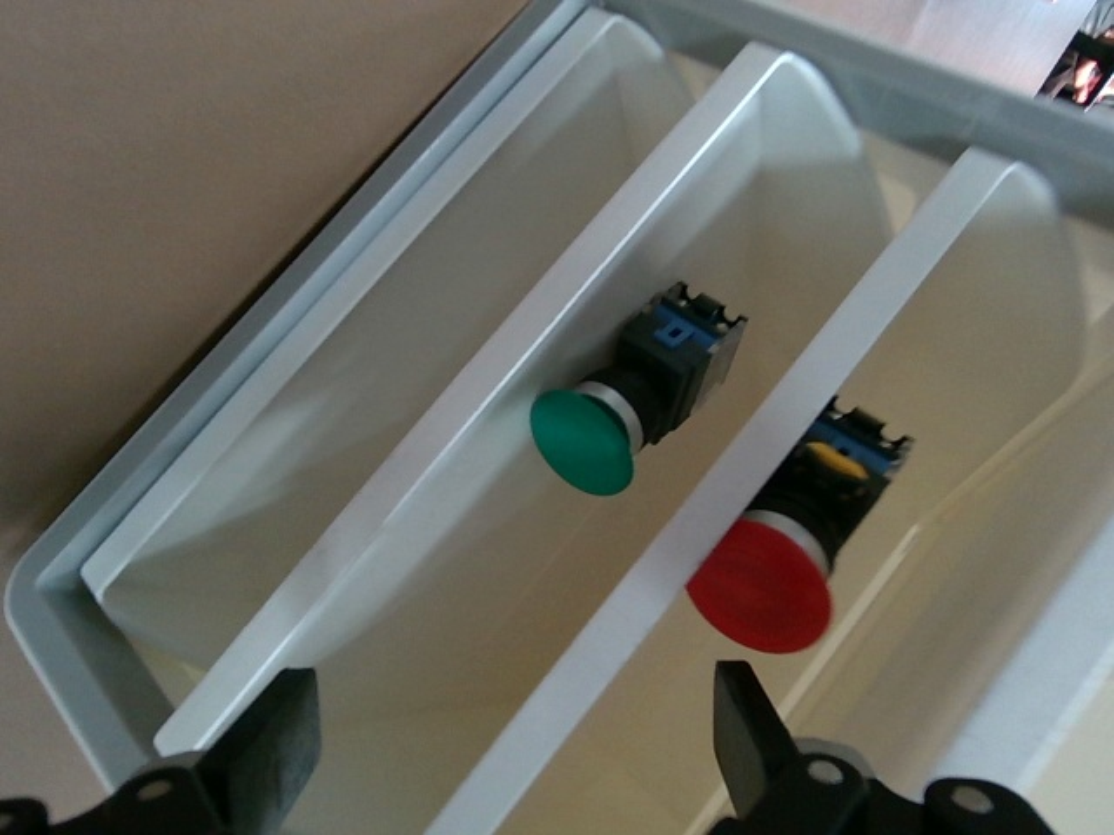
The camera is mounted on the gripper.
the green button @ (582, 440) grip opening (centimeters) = 4
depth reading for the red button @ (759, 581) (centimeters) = 17
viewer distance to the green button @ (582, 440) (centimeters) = 20
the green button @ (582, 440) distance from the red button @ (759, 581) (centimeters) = 6
